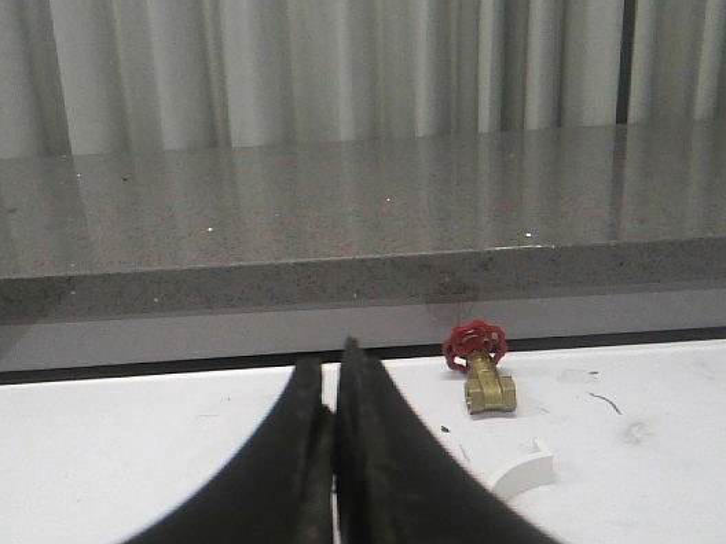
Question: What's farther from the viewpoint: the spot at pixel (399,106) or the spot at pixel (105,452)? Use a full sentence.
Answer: From the camera's viewpoint, the farther of the spot at pixel (399,106) and the spot at pixel (105,452) is the spot at pixel (399,106).

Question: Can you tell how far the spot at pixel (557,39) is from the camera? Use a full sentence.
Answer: The spot at pixel (557,39) lies at roughly 117.7 centimetres from the camera.

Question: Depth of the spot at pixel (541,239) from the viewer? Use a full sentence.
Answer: From the viewpoint of this photo, the spot at pixel (541,239) is 58.6 centimetres away.

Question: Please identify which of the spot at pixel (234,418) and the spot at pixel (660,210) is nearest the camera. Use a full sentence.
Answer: Checking the spot at pixel (234,418) against the spot at pixel (660,210), the one with less depth is the spot at pixel (234,418).

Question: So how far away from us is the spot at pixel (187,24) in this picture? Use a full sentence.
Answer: The estimated depth of the spot at pixel (187,24) from the camera is 111.4 centimetres.

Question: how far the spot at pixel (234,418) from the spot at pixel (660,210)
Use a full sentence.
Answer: The vector from the spot at pixel (234,418) to the spot at pixel (660,210) has a length of 43.7 centimetres.

